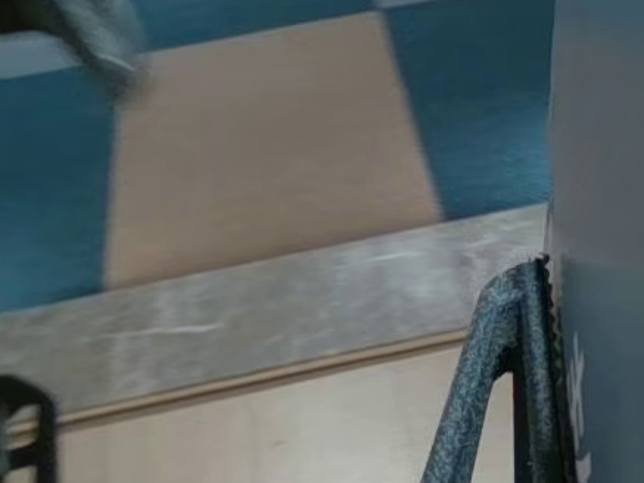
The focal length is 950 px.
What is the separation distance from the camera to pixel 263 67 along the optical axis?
1889 millimetres

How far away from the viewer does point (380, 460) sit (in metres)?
1.18

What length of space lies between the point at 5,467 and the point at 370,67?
1.34 m

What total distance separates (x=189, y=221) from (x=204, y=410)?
39.1 centimetres

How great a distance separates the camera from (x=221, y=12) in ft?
6.79

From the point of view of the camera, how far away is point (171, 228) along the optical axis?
1589 mm

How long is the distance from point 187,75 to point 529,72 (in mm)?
652

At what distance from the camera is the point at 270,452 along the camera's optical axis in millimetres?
1229

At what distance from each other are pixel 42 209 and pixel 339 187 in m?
0.51

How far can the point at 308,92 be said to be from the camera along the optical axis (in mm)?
1801

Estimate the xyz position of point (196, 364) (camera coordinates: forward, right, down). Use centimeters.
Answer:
(135.3, -17.1, 17.2)

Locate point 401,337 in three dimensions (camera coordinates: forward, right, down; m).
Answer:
(1.315, 0.110, 0.133)

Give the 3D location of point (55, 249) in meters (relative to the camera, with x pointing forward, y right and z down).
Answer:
(1.608, -0.420, 0.017)

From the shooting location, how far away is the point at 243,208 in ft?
5.22

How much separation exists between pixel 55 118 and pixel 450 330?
3.112 feet

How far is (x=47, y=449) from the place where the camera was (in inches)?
23.97

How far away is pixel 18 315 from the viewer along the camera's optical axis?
149.2 centimetres
